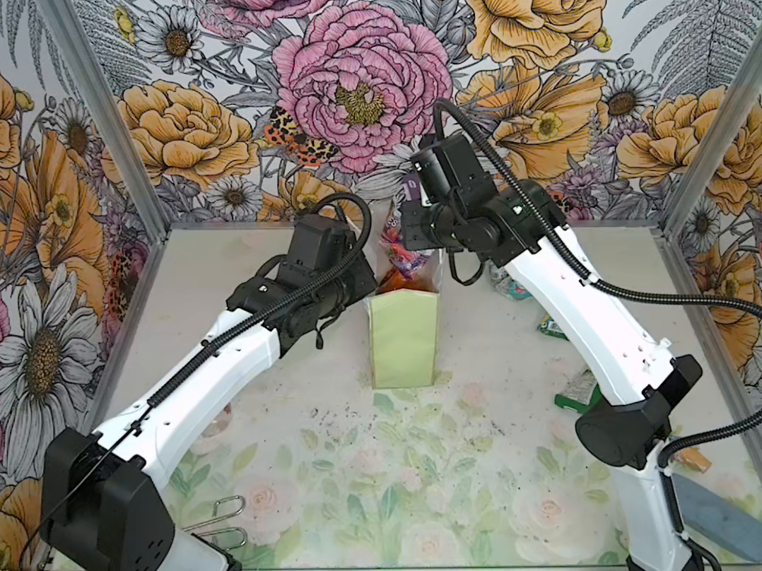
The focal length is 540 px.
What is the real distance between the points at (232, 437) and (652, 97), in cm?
99.9
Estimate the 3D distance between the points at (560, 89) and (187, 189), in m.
0.82
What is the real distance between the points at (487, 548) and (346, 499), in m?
0.23
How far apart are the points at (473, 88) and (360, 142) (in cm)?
25.0
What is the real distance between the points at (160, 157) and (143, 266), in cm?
25.8
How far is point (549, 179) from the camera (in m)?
1.18
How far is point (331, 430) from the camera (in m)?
0.93
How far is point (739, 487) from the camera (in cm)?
85.9
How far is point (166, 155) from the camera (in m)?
1.14
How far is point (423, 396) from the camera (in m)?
0.96
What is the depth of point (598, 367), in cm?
53.6
